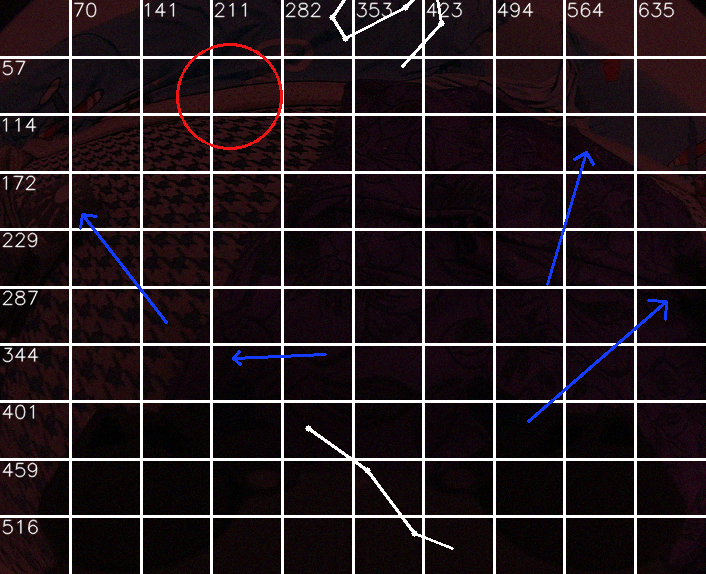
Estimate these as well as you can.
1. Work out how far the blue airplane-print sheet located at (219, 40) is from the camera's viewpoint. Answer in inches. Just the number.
11
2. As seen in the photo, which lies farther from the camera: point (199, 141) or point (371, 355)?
point (199, 141)
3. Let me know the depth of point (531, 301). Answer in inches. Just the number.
8
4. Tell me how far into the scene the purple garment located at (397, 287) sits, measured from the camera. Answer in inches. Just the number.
8
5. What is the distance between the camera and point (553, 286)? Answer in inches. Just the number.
8
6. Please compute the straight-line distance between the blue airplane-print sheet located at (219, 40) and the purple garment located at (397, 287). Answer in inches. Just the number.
15
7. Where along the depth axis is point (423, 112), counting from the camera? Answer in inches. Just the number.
10
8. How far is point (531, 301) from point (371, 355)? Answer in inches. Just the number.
5
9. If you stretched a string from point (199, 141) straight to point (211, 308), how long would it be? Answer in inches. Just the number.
8
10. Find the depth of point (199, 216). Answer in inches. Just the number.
9
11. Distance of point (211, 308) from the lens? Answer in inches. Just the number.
8
